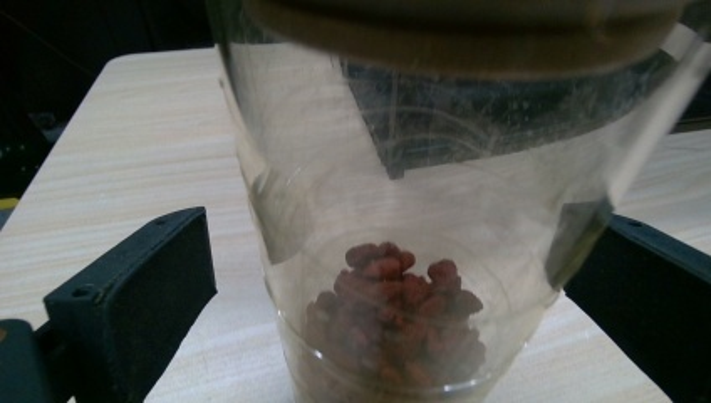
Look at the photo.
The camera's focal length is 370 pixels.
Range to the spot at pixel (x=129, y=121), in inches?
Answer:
It's 11.9 inches away.
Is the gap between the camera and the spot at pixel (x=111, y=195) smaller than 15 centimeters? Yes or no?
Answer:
No.
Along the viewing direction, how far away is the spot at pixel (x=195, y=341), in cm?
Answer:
About 16.1 centimeters.
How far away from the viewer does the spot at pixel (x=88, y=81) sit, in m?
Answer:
Depth: 1.464 meters.
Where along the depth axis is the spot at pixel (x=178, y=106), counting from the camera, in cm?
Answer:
The camera is 32.0 centimeters from the spot at pixel (x=178, y=106).
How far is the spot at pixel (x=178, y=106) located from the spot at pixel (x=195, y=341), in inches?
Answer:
9.1 inches
